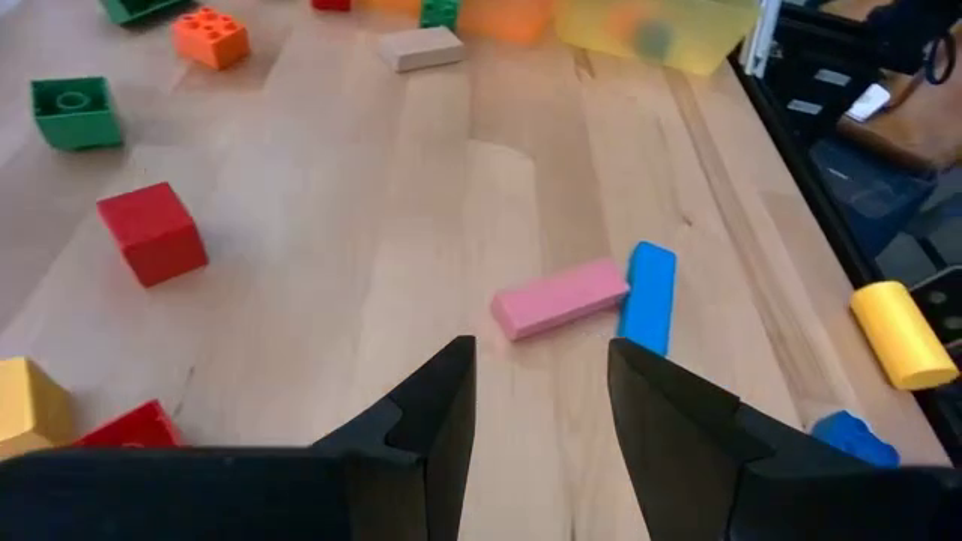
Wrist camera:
Prompt: what's the in-plane offset to the red cube at (151, 233) from the tool tip's line
Response: Left 15.3cm, up 0.2cm.

Prompt: Which sits nearest the claw tips: the pink block at (559, 295) or the blue block at (647, 298)?
Response: The pink block.

Prompt: gripper pushed 20cm where it points... still short of the red cube at (151, 233)? Answer yes or no.
Response: No.

